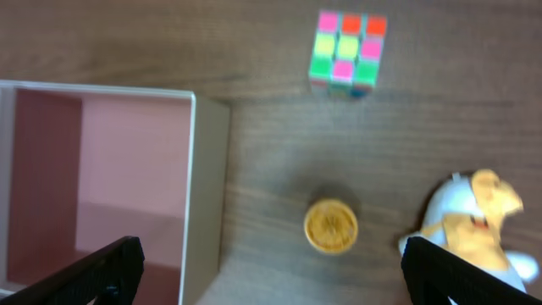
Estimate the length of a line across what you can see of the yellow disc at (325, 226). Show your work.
Real size ≈ 5.1 cm
Endpoints: (303, 226), (357, 226)
Size in the image = 357 − 303 = 54 px
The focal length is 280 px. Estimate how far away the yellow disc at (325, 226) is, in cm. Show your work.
Distance from the camera = focal length × real size ÷ size in the image = 280 × 5.1 ÷ 54 = 26.4 cm
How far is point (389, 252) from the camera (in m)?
0.28
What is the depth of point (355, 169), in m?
0.28
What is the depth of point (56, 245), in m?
0.32
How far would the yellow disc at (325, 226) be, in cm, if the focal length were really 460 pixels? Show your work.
Distance from the camera = focal length × real size ÷ size in the image = 460 × 5.1 ÷ 54 = 43.4 cm
